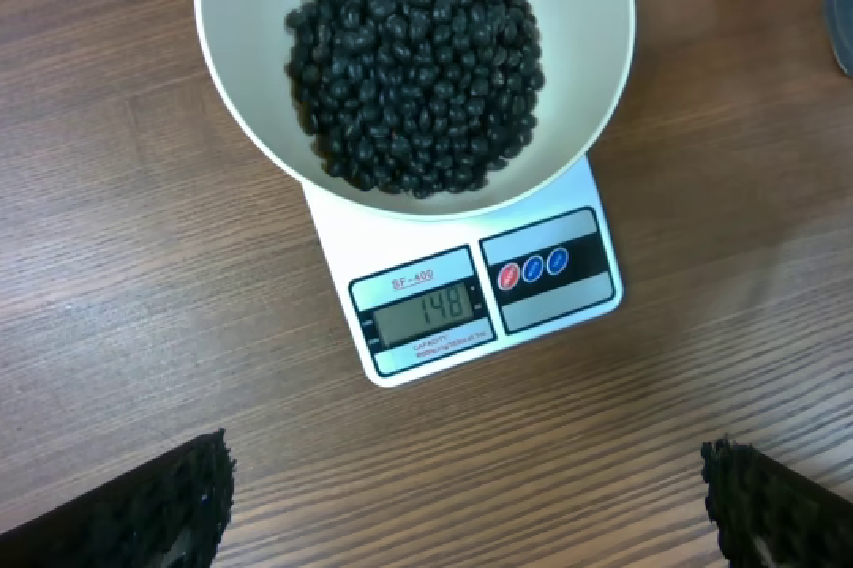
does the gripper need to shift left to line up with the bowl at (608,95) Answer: Nope
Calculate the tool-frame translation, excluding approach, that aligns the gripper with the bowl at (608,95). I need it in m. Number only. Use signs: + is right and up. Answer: (0.051, 0.050)
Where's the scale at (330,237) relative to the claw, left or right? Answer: left
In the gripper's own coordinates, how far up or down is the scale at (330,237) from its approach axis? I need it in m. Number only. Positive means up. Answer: -0.024
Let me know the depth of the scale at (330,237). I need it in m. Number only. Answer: 0.269
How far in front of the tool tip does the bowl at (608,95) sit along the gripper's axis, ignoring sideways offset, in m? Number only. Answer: 0.147
